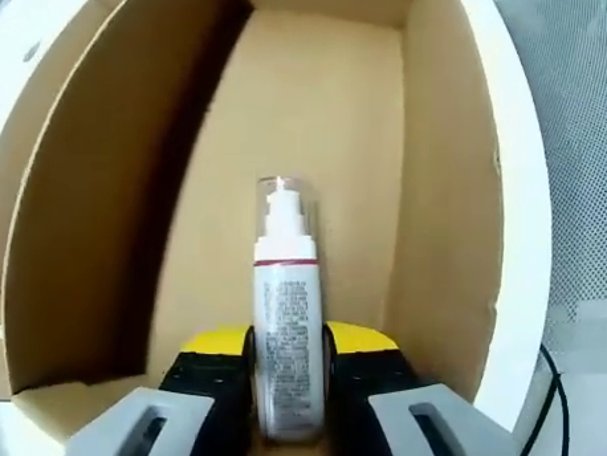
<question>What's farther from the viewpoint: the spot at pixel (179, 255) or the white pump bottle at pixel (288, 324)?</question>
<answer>spot at pixel (179, 255)</answer>
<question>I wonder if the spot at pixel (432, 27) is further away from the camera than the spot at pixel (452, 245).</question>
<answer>yep</answer>
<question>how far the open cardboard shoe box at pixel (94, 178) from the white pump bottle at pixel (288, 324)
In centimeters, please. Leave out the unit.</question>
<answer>10.5</answer>
